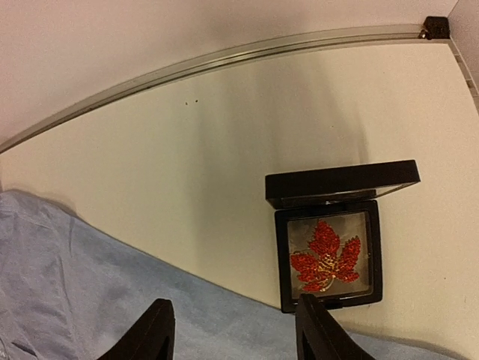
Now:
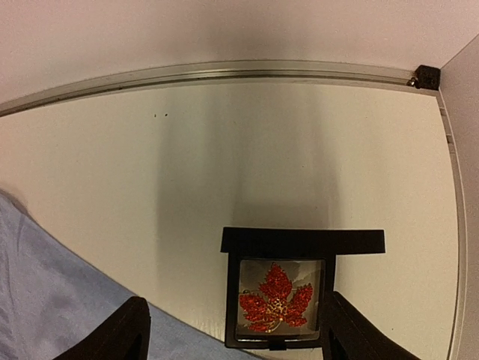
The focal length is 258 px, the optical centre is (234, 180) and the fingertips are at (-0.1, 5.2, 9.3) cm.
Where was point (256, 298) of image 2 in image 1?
[307, 256]
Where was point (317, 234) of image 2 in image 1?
[352, 171]
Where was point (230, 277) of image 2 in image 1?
[279, 238]
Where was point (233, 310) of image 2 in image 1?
[286, 273]
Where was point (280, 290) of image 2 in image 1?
[329, 245]
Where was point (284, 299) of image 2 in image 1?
[333, 254]
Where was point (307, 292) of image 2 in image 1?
[355, 245]
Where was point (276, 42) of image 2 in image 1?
[281, 19]
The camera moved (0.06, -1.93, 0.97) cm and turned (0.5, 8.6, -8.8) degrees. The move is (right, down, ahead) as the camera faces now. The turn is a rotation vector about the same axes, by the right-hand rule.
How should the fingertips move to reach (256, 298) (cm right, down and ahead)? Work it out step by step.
Match in image 1: (307, 256)
Lens distortion: too large to triangulate
Depth ≈ 14.8 cm
Right of the camera ≈ 1.4 cm
Down from the camera ≈ 7.3 cm
Offset = (right, down, depth) − fingertips = (1.4, 7.3, 14.8) − (-0.1, 5.2, 9.3) = (1.5, 2.1, 5.5) cm
Is that point where the fingertips would close? no
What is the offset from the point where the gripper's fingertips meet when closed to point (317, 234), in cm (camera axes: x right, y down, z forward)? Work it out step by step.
Match in image 1: (352, 171)
Lens distortion: small
With the camera's turn undone = (352, 171) rotated by (-0.5, -8.6, 8.8) degrees = (308, 188)
Disparity in y = 188 − 234 = -46 px
Pixels from centre = 188 − 180 = 8 px
Depth = (focal length × move down − pixels from centre × move ahead) / disparity = (258 × (-1.93) − 8 × 0.97) / (-46) = (-497.94 − 7.76) / (-46) = -505.7 / (-46) = 11.0 cm
Right of the camera ≈ 3.7 cm
Down from the camera ≈ 2.4 cm
Offset = (right, down, depth) − fingertips = (3.7, 2.4, 11.0) − (-0.1, 5.2, 9.3) = (3.8, -2.8, 1.7) cm
Is that point where the fingertips would close? no
